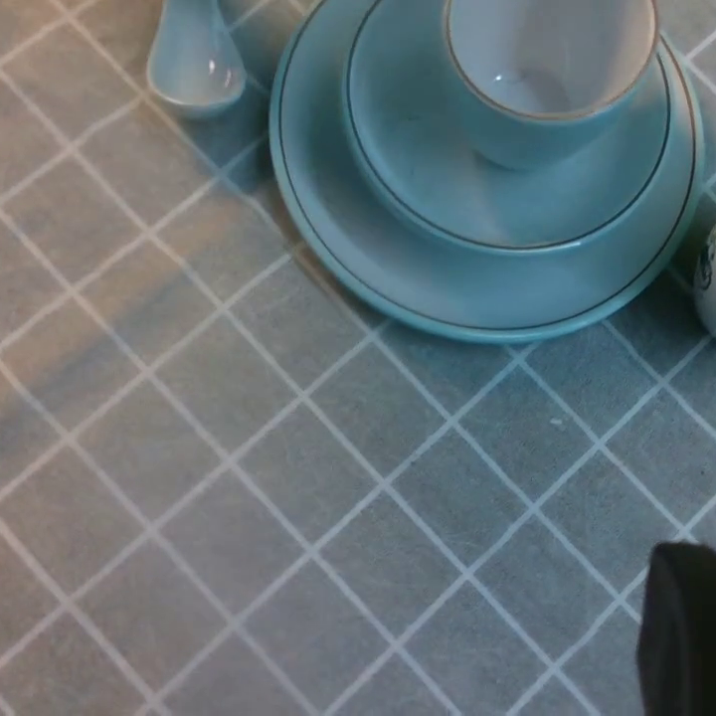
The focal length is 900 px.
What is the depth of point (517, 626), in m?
0.357
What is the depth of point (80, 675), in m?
0.338
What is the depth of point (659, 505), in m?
0.373
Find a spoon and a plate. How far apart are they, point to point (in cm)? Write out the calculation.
Spoon: pixel (196, 73), depth ≈ 38.3 cm
Plate: pixel (469, 294), depth ≈ 36.7 cm
Gap across the image ≈ 14.9 cm
Depth gap = 38.3 - 36.7 = 1.6 cm
Total distance = √(gap across the image² + depth gap²) = √(14.9² + 1.6²) = 15.0 cm
